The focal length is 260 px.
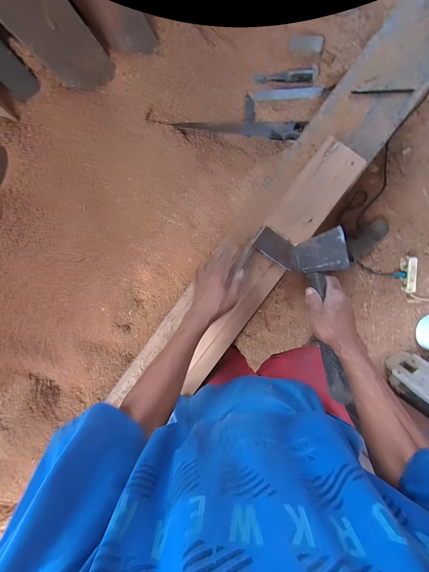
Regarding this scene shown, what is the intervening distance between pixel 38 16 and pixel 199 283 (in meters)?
0.621

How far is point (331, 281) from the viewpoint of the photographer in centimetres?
49.1

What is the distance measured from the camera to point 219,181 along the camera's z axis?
2.791ft

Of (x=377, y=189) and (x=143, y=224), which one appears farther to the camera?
(x=377, y=189)

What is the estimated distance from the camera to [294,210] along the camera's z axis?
0.591m

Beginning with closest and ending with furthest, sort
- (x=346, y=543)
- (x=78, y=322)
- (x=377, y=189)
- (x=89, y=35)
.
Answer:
(x=346, y=543) < (x=89, y=35) < (x=78, y=322) < (x=377, y=189)

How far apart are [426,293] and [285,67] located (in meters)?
1.127

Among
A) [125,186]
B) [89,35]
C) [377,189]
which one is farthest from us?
[377,189]

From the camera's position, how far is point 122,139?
2.470 feet

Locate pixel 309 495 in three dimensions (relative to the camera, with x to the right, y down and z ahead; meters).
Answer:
(0.088, 0.194, 0.243)

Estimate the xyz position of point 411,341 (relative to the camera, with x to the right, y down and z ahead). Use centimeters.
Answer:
(93.9, 26.4, 125.0)

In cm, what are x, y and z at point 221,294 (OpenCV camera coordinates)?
(1.4, 1.6, 49.1)

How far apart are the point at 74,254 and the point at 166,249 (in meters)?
0.281

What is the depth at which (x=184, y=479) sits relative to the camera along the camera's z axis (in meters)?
0.258

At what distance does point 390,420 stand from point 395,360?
3.478ft

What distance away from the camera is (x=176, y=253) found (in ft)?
2.762

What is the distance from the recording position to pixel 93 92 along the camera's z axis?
687 mm

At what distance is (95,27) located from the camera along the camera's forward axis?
2.006ft

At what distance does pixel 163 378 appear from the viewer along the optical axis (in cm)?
42.4

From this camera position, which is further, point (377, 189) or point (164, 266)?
point (377, 189)

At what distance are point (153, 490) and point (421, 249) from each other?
140.4 cm

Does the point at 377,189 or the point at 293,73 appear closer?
the point at 293,73

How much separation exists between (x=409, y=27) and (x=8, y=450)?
1.671 m
